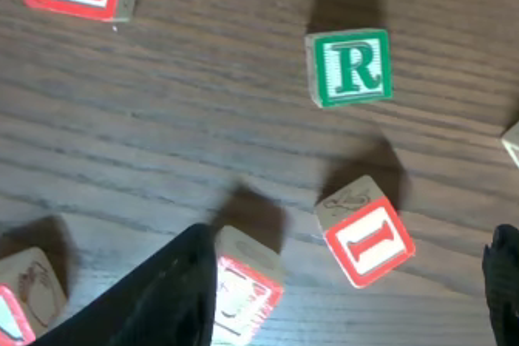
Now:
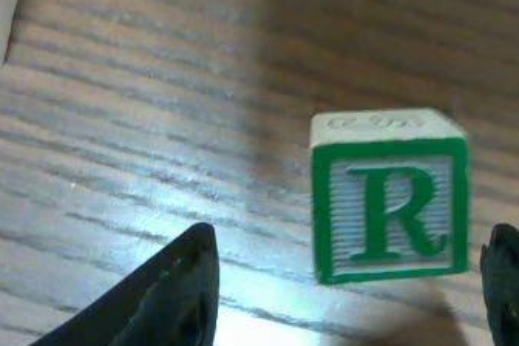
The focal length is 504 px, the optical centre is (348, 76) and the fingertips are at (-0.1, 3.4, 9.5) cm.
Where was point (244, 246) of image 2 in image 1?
[271, 111]
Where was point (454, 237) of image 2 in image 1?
[383, 76]
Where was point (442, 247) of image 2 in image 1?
[378, 82]
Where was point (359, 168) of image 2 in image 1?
[337, 47]
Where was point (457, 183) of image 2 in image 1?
[383, 51]
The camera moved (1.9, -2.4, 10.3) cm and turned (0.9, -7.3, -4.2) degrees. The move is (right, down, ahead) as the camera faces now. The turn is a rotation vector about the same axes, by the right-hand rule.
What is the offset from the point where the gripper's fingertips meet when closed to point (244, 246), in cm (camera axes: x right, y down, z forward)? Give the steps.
Match in image 1: (271, 111)
Lens distortion: small
Without the rotation = (271, 111) rotated by (-0.9, 7.3, 4.2) degrees = (333, 115)
Disparity in y = 115 − 246 = -131 px
Pixels from centre = 115 − 76 = 39 px
Depth = (focal length × move down − pixels from centre × move ahead) / disparity = (504 × (-2.4) − 39 × 10.3) / (-131) = (-1209.6 − 401.7) / (-131) = -1611.3 / (-131) = 12.3 cm
Right of the camera = (x − centre x) × depth / focal length = (244 − 348) × 12.3 / 504 = -2.5 cm
Down from the camera = (y − centre y) × depth / focal length = (246 − 76) × 12.3 / 504 = 4.1 cm
Offset = (right, down, depth) − fingertips = (-2.5, 4.1, 12.3) − (-0.1, 3.4, 9.5) = (-2.4, 0.7, 2.8) cm
Between the fingers? no
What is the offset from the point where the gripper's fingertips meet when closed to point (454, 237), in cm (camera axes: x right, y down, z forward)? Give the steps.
Match in image 1: (383, 76)
Lens distortion: small
Without the rotation = (383, 76) rotated by (-0.9, 7.3, 4.2) degrees = (448, 89)
Disparity in y = 89 − 237 = -148 px
Pixels from centre = 89 − 76 = 13 px
Depth = (focal length × move down − pixels from centre × move ahead) / disparity = (504 × (-2.4) − 13 × 10.3) / (-148) = (-1209.6 − 133.9) / (-148) = -1343.5 / (-148) = 9.1 cm
Right of the camera = (x − centre x) × depth / focal length = (454 − 348) × 9.1 / 504 = 1.9 cm
Down from the camera = (y − centre y) × depth / focal length = (237 − 76) × 9.1 / 504 = 2.9 cm
Offset = (right, down, depth) − fingertips = (1.9, 2.9, 9.1) − (-0.1, 3.4, 9.5) = (2.0, -0.5, -0.4) cm
Between the fingers? maybe
